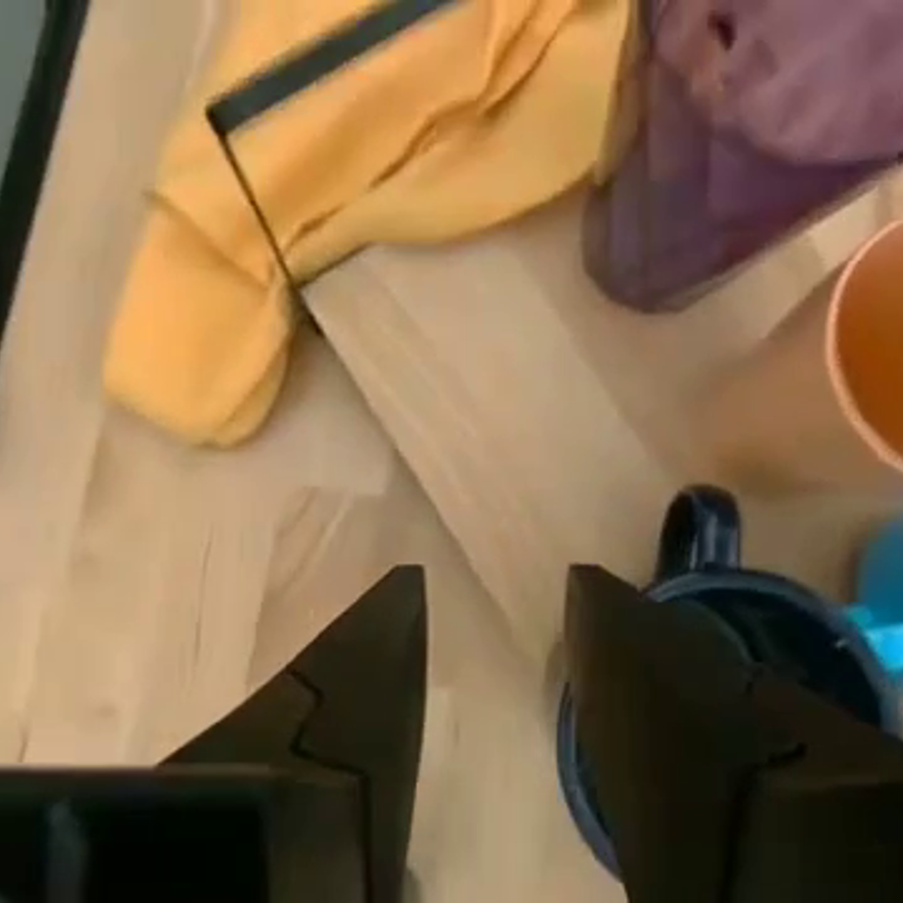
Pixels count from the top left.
Along the tool axis, the dark mug at x=796, y=635 sits beyond the tool tip by 5.2 inches.
The side offset from the fingertips to the dark mug at x=796, y=635 works out to 4.2 inches to the right.
